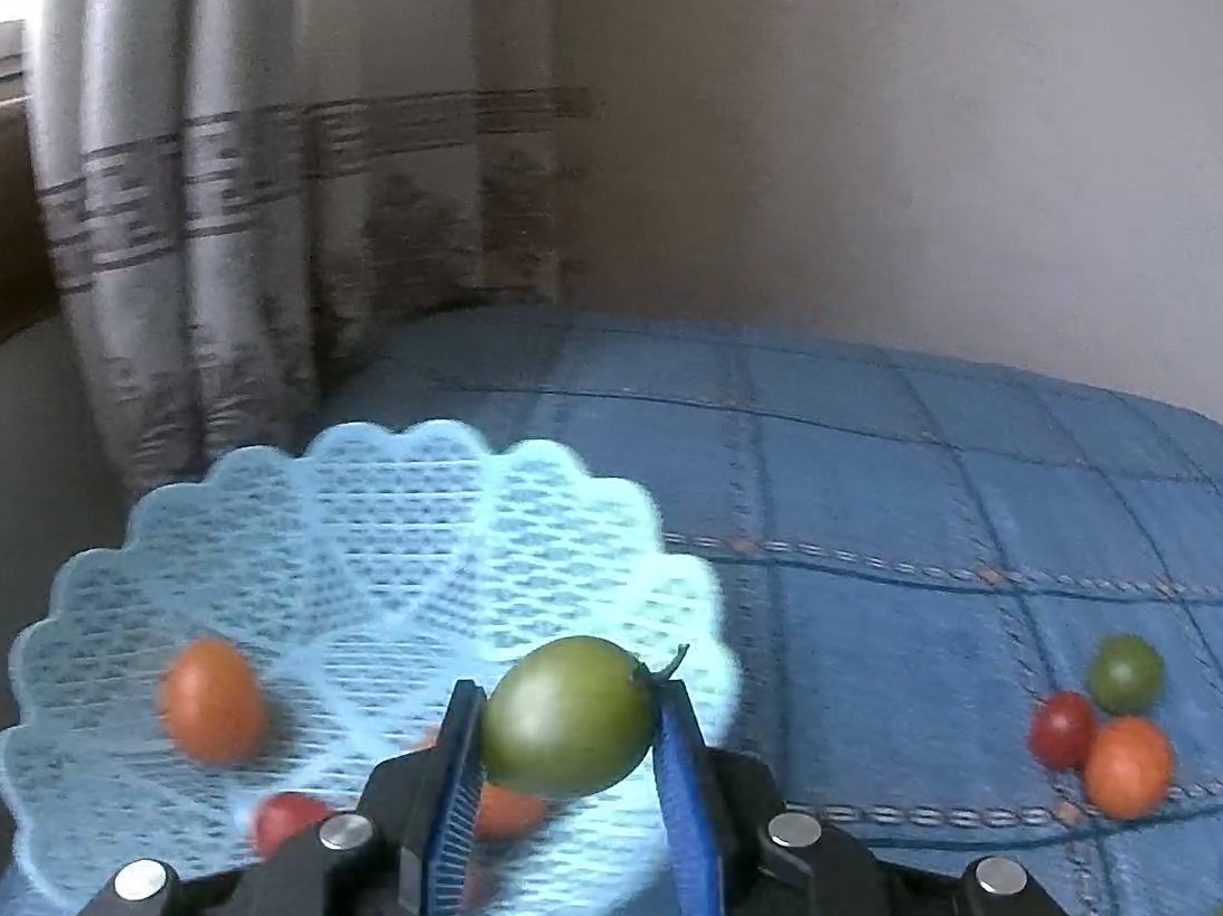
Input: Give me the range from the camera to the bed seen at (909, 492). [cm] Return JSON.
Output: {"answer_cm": 33.4}
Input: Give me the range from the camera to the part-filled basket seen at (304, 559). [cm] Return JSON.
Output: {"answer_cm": 25.8}
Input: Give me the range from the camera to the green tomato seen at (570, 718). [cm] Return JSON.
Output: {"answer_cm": 10.7}
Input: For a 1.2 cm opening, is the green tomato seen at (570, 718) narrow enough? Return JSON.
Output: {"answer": false}
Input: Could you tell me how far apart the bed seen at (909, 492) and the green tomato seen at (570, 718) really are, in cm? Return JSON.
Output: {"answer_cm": 29.5}
